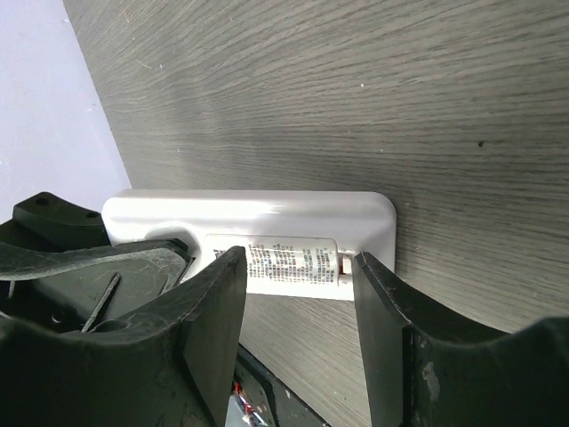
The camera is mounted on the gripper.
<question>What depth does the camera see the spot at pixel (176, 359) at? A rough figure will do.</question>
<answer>Around 69 mm</answer>
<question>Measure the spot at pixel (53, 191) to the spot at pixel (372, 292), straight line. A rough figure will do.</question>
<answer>Around 629 mm</answer>
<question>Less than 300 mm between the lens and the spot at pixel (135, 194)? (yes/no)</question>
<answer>Yes</answer>
